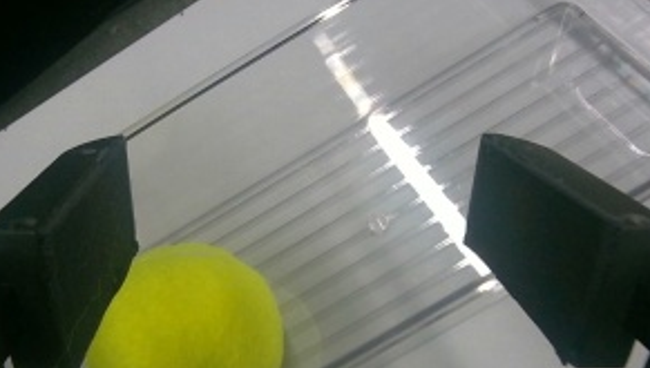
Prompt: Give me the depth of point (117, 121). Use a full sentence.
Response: From the viewpoint of this photo, point (117, 121) is 256 mm away.

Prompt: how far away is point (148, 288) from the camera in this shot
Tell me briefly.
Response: By my estimate, point (148, 288) is 143 mm from the camera.

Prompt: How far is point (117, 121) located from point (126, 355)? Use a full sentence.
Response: Measured in 3D, the distance from point (117, 121) to point (126, 355) is 157 mm.

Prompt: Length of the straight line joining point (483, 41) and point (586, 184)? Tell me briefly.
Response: From point (483, 41) to point (586, 184) it is 165 mm.

